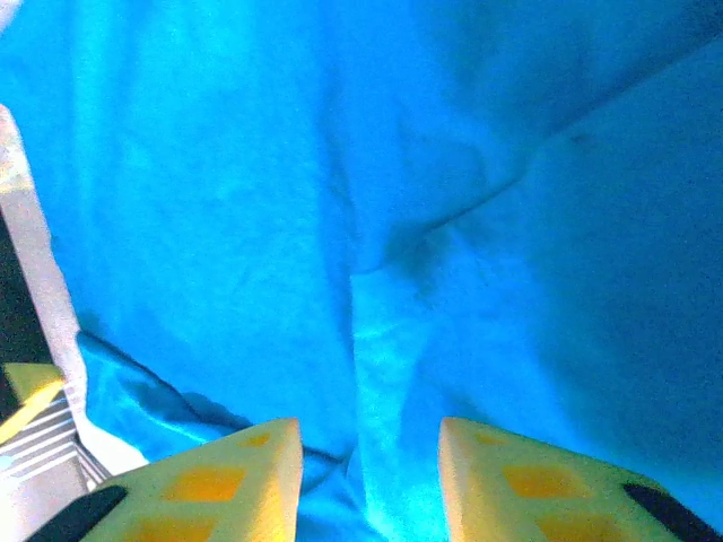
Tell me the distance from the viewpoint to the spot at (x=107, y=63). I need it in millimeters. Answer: 232 millimeters
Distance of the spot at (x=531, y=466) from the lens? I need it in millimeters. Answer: 71 millimeters
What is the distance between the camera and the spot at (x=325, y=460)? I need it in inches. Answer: 7.4 inches
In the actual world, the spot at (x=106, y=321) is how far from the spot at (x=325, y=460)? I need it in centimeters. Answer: 26.9 centimeters
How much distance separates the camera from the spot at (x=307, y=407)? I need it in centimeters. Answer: 19.0 centimeters
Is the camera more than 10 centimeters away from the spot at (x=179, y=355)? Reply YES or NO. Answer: YES
